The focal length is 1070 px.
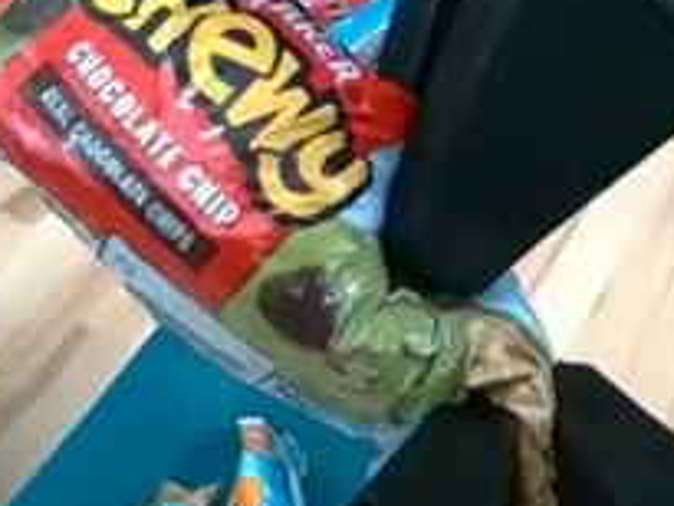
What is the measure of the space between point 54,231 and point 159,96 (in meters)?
0.38

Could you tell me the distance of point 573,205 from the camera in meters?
0.10

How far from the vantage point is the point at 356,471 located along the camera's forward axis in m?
0.38

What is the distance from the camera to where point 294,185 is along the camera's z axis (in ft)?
0.34

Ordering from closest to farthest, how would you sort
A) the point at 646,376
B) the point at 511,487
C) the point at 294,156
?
the point at 511,487, the point at 294,156, the point at 646,376

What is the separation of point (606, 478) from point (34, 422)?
36.6 centimetres

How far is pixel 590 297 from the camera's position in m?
0.44

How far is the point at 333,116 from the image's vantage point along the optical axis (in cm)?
10.4

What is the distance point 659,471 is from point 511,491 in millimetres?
11

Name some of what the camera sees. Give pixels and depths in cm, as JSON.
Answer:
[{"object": "red bar", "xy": [175, 100], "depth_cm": 10.5}]

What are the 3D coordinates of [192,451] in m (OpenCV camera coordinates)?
(-0.051, 0.072, 0.395)

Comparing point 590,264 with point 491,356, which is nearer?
point 491,356

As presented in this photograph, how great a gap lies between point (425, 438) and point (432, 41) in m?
0.04

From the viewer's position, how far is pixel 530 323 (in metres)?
0.10

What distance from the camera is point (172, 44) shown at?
0.11 meters

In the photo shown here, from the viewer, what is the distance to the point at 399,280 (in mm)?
104

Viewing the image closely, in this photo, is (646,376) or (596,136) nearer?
(596,136)

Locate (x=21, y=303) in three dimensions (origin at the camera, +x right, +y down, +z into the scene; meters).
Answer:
(-0.126, 0.021, 0.445)
